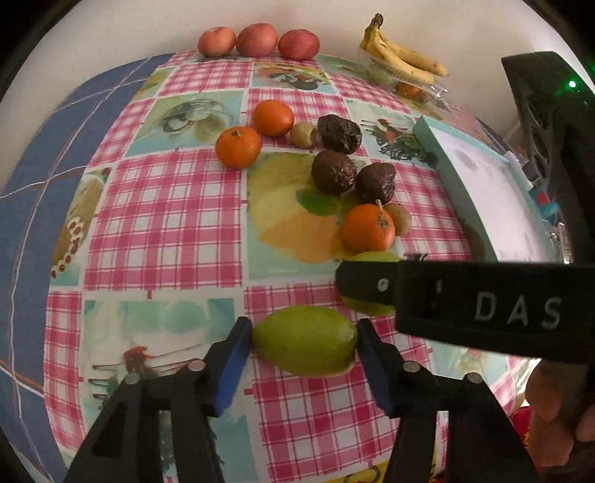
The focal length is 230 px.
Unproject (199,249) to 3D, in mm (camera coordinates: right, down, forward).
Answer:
(-65, -8, 137)

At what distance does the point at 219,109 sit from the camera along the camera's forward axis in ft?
0.65

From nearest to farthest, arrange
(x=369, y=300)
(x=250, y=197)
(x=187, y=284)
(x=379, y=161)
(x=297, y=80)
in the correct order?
(x=369, y=300) → (x=187, y=284) → (x=250, y=197) → (x=379, y=161) → (x=297, y=80)

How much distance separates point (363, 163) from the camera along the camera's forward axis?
0.20 metres

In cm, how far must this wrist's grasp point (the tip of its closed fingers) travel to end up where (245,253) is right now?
5.5

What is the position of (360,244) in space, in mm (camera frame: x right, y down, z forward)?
(38, -11, 143)

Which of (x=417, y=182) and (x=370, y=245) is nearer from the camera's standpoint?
(x=370, y=245)

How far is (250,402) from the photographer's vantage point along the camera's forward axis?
10.6 centimetres

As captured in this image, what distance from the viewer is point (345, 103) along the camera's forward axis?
0.25 meters

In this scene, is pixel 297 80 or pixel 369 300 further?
pixel 297 80

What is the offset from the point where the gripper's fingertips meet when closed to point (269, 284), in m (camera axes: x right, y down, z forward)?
(-0.019, -0.021, 0.008)

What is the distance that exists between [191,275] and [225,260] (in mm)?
24

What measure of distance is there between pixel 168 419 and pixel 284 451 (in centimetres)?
6.8

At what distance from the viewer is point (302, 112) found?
22.0cm

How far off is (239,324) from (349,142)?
0.560 ft

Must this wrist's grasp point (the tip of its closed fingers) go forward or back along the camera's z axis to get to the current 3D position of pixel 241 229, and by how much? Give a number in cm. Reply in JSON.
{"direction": "forward", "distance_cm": 1.8}

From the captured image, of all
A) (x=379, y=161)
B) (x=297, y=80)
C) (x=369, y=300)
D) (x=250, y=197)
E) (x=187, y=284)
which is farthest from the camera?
(x=297, y=80)

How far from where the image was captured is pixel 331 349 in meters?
0.10

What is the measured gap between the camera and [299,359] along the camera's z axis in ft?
0.32

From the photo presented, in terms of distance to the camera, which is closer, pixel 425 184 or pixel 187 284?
pixel 187 284

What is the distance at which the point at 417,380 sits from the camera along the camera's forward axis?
66 millimetres

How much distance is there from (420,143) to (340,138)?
0.15m

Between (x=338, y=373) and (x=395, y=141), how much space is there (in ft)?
0.86

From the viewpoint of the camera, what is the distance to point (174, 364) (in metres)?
0.11

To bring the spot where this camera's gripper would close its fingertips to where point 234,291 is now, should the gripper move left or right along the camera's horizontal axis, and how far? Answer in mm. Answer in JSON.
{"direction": "left", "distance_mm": 40}

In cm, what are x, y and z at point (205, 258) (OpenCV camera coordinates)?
(-6.1, -0.2, 13.6)

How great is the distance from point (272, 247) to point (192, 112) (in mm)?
187
